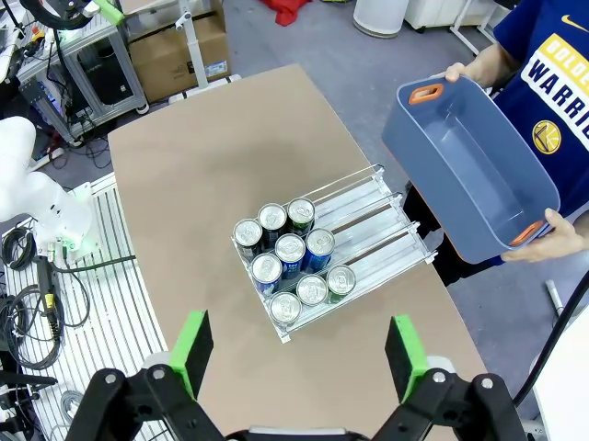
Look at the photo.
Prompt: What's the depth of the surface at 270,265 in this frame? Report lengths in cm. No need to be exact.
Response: ~54 cm

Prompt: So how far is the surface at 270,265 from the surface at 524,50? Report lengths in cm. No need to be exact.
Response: ~66 cm

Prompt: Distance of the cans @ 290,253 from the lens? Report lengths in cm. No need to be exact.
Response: ~55 cm

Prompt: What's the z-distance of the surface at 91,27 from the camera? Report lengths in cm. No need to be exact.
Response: ~121 cm

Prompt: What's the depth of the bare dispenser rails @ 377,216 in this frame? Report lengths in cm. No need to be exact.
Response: ~73 cm

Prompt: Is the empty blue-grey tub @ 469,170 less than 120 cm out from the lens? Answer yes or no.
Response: yes

